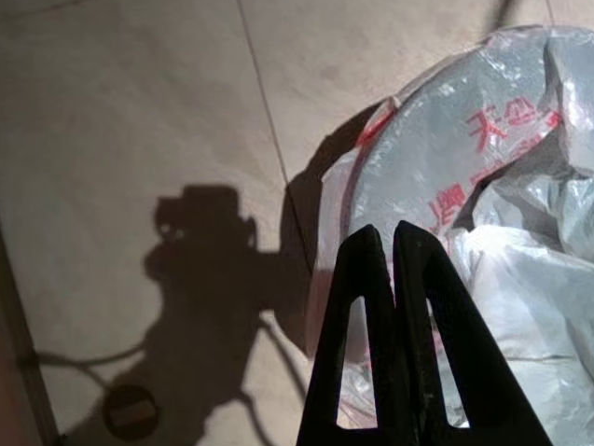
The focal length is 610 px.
The z-distance from the camera to the full trash bag at (575, 236) is 41.8 centimetres.
The estimated depth of the spot at (148, 42) from the camera is 67.4 centimetres.
Along the camera's viewing axis, the spot at (179, 140) is 66.9 centimetres out.
